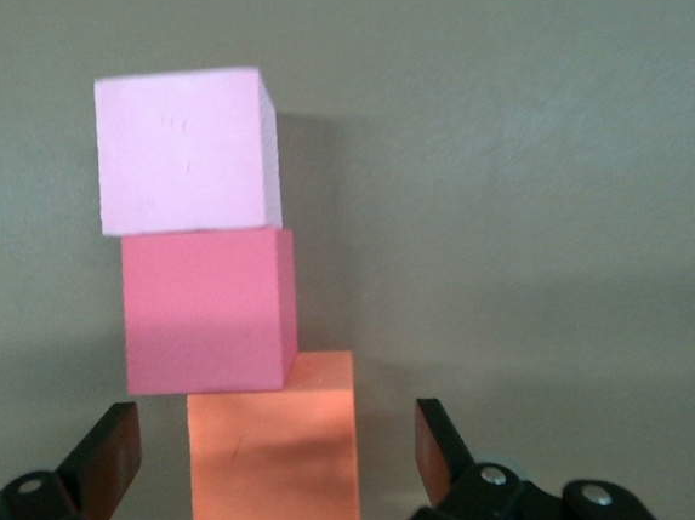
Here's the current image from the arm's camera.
The Euclidean distance from the gripper fingertips to the deeper pink block near x=208, y=295 is 2in.
The distance from the camera to the pale pink block near x=187, y=140 is 7in.
You point straight at the pale pink block near x=187, y=140 after moving 1in left and 4in up.
In the wrist camera image, pointing straight at the orange block near x=273, y=452 requires the gripper to move down.
